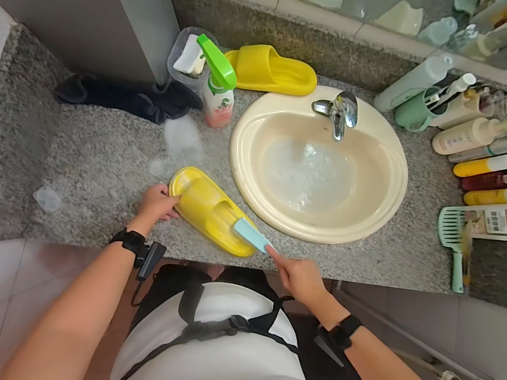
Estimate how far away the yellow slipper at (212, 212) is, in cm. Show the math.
Edge pixels: (174, 175), (253, 254)
Real size parallel to the image plane ≈ 27.0 cm
Apparent size = √((253 - 174)² + (254 - 175)²) = 112 px
Focal length ≈ 230 px
Depth = focal length × real size / apparent size = 230 × 27.0 / 112 = 55.4 cm
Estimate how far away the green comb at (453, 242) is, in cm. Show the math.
Edge pixels: (452, 206), (452, 291)
Real size parallel to the image plane ≈ 26.0 cm
Apparent size = 291 - 206 = 85 px
Depth = focal length × real size / apparent size = 230 × 26.0 / 85 = 70.4 cm
